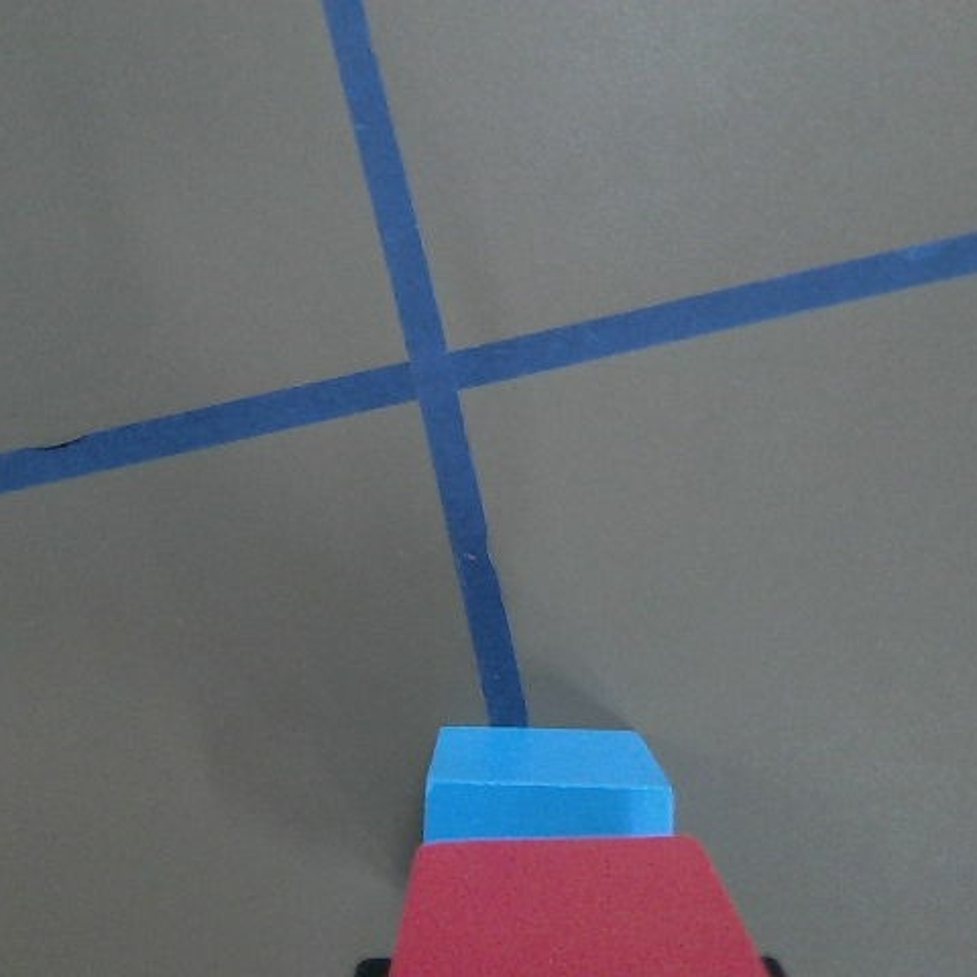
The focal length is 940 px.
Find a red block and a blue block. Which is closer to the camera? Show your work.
Red block: at (572, 904), depth ≈ 14.5 cm
Blue block: at (548, 786), depth ≈ 19.0 cm
Comparison: 14.5 < 19.0
Answer: red block
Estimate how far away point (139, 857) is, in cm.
24.1
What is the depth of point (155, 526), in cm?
24.0
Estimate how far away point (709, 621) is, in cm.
23.9
